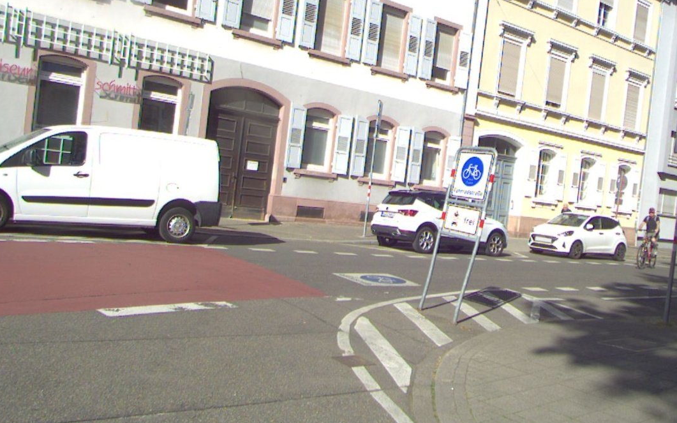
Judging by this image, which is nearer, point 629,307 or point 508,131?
point 629,307

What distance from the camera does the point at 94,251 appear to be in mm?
9797

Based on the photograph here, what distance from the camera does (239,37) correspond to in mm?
17698

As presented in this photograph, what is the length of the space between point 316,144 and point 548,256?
8159mm

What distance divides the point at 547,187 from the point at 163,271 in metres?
20.5

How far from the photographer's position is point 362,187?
2045 centimetres

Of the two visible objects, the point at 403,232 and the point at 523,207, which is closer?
the point at 403,232

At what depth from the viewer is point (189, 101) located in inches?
676

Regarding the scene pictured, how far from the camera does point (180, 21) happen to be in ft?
55.2

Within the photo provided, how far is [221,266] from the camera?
974 cm

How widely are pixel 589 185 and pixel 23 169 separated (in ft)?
76.4

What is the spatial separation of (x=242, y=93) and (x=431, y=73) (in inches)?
255

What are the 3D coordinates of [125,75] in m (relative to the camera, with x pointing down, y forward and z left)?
(-3.30, 16.27, 5.31)

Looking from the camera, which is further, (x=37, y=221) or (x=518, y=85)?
(x=518, y=85)

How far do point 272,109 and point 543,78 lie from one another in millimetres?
11715

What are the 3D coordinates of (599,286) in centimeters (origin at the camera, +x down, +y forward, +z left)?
(155, 1304, -557)

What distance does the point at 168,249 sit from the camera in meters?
11.2

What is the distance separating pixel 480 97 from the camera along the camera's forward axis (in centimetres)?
2286

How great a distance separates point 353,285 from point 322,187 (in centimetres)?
1026

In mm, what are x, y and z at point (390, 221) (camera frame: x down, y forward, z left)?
(233, 15852, -1332)

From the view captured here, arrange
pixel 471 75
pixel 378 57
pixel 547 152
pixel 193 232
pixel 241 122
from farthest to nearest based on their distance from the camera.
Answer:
1. pixel 547 152
2. pixel 471 75
3. pixel 378 57
4. pixel 241 122
5. pixel 193 232

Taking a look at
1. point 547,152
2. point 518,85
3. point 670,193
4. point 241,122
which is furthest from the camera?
point 670,193

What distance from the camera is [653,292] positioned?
13.2m
